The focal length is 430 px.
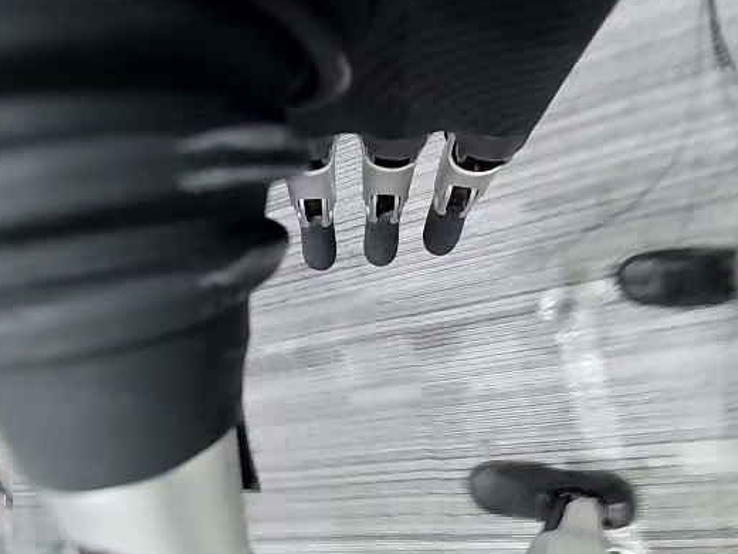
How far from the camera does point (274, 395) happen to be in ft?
2.251

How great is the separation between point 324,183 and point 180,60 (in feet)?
0.294

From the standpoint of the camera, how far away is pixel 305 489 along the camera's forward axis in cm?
66.4

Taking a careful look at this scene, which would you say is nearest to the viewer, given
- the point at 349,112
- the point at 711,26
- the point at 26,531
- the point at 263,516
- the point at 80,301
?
the point at 80,301

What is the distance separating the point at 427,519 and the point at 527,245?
39.6 centimetres

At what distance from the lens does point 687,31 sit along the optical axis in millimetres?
490

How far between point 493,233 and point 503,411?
230mm

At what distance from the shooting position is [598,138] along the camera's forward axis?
0.520 meters

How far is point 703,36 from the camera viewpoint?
1.588 feet

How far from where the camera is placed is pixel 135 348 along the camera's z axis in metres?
0.049

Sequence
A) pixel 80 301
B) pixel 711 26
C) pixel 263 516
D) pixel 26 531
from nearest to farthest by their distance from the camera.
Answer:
pixel 80 301 < pixel 711 26 < pixel 263 516 < pixel 26 531

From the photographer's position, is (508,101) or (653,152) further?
(653,152)

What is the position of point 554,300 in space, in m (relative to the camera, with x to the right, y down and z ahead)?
(0.228, 0.030, 0.536)

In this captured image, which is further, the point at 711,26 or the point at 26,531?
the point at 26,531

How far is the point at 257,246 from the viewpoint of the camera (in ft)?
0.187

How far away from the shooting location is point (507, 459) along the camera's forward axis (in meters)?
0.553

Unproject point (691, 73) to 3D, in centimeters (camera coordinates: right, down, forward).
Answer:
(36.0, -22.8, 48.8)

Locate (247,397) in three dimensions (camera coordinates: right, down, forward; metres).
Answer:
(-0.202, 0.199, 0.705)

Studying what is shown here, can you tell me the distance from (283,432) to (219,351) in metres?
0.677

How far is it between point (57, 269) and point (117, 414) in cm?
1.8

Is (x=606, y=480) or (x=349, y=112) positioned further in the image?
(x=606, y=480)

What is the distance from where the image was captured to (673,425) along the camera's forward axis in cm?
49.0

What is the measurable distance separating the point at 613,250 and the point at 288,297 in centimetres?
45.1
